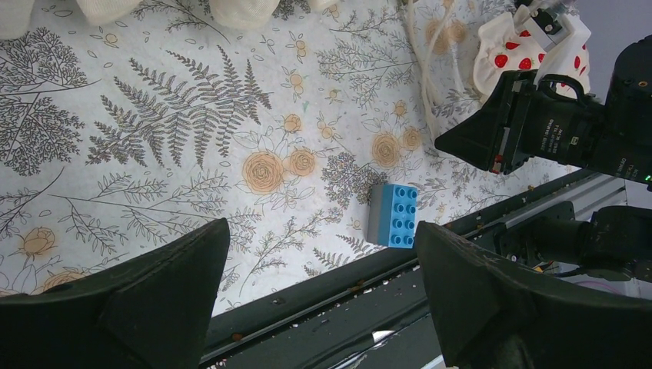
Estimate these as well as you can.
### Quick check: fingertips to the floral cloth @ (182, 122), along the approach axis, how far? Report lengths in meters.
0.140

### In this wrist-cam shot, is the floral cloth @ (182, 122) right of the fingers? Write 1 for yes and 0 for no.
0

